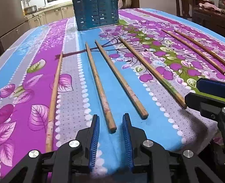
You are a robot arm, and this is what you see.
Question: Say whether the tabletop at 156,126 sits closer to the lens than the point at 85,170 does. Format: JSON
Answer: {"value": false}

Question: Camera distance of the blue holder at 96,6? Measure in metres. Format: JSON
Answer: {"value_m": 0.360}

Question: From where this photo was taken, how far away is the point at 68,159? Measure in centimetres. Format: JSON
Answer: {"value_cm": 6.3}

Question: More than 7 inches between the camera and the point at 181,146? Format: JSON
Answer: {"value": false}

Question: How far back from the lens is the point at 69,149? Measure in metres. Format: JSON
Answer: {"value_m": 0.070}

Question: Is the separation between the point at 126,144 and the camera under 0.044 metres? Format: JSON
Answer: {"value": false}

